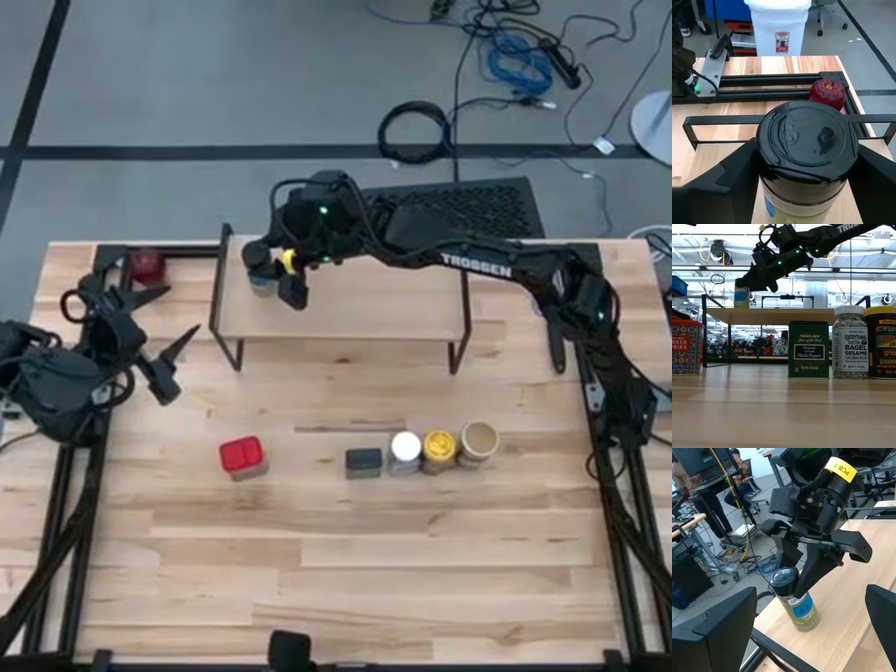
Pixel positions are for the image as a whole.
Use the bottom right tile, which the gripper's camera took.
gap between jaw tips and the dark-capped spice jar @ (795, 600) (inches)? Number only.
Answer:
7.5
